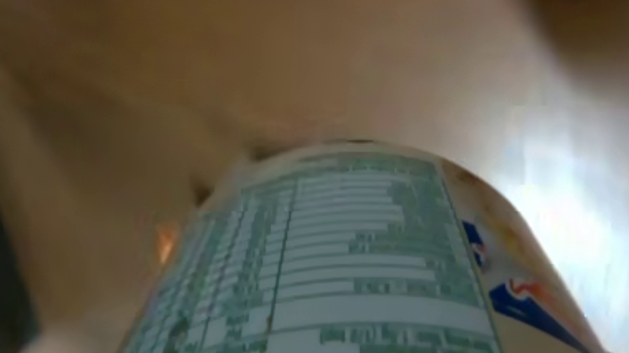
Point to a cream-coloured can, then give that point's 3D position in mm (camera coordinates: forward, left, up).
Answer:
[345, 291], at (64, -4, -14)

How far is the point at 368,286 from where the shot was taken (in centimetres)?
6.4

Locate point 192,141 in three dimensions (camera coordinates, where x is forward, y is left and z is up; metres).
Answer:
(0.245, 0.055, 0.016)

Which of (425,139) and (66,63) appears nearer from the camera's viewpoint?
(425,139)

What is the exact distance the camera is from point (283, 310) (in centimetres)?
6.3

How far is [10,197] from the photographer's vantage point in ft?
1.341

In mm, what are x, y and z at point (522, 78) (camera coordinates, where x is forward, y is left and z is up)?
(145, -57, 27)

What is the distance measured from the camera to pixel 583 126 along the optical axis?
0.459 feet

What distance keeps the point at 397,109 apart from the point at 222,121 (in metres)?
0.084

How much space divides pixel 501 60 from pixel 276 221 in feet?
0.318

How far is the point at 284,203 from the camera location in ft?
0.267

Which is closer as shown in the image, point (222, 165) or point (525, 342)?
point (525, 342)

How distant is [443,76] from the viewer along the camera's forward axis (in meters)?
0.159

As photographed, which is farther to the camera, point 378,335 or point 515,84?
point 515,84

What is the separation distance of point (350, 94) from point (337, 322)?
0.130 m

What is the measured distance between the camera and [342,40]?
0.572 feet

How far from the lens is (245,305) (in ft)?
0.216

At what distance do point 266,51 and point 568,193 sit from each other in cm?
11.3
